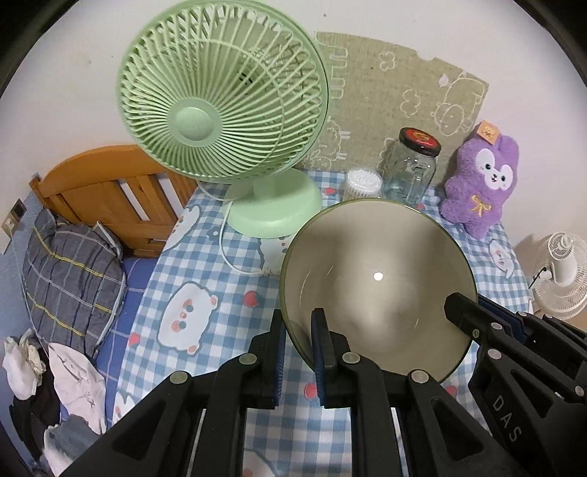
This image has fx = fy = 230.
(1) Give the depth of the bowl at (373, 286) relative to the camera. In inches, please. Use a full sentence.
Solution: In camera coordinates, the bowl at (373, 286) has a depth of 6.6 in.
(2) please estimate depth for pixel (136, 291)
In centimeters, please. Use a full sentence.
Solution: Pixel (136, 291) lies at roughly 59.8 cm from the camera.
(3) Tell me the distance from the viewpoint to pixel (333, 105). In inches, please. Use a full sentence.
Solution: The camera sees pixel (333, 105) at a depth of 12.6 in.
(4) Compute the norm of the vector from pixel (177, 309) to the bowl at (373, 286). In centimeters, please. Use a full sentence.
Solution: Going straight from pixel (177, 309) to the bowl at (373, 286) covers 25.5 cm.
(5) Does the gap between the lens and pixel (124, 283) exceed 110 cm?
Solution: No
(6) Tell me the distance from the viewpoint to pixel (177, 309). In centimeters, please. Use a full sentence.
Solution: The range from the camera to pixel (177, 309) is 27.6 cm.
